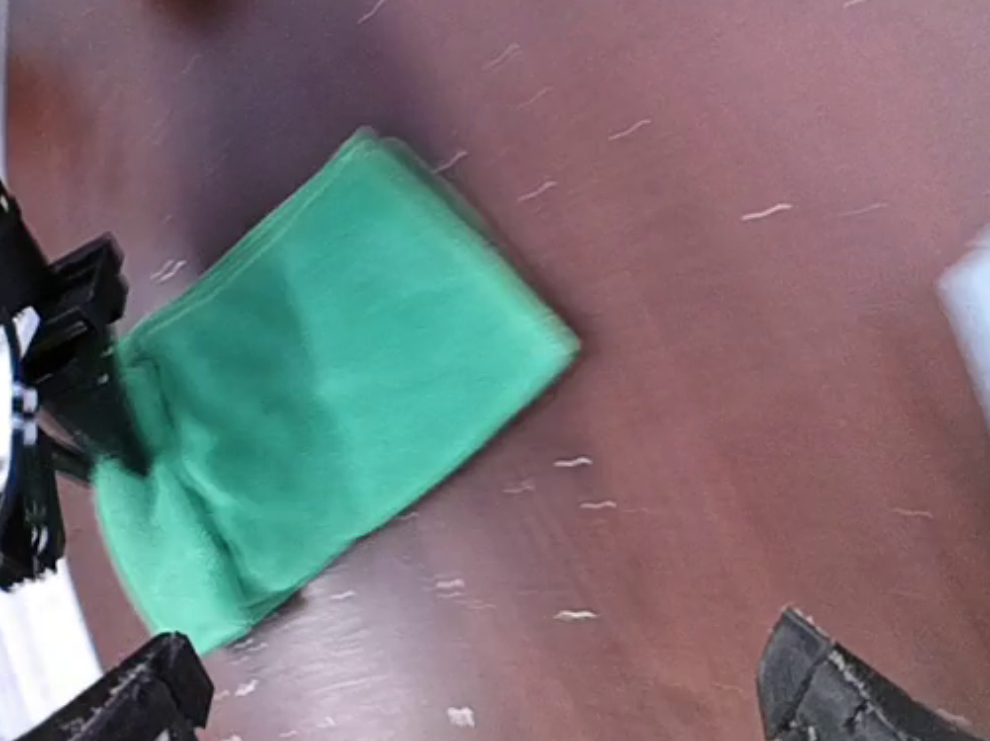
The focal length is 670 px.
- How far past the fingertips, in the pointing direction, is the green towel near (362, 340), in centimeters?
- About 22.9 cm.
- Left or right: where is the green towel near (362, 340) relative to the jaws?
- Left.
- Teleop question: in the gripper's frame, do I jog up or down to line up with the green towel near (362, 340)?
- Down.
